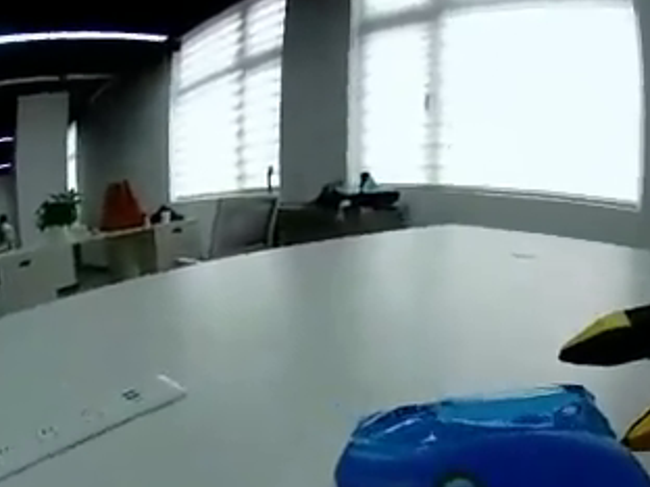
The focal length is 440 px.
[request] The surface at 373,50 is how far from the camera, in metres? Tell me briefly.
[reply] Its depth is about 2.70 meters.
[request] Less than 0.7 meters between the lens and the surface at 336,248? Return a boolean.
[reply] False
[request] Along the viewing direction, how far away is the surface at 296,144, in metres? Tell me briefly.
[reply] 3.17 meters from the camera.
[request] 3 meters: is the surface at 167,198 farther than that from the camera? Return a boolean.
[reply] True
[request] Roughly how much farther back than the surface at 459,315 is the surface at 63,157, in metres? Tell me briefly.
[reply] The surface at 63,157 is farther by 4.21 meters.
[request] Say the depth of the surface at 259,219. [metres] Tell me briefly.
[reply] The depth is 2.68 meters.
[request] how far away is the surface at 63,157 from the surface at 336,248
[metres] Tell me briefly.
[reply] Roughly 5.01 meters.
